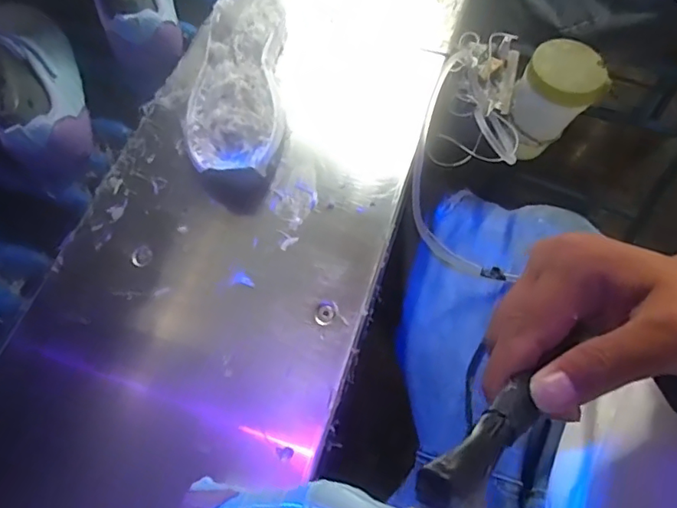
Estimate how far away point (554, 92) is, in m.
0.537
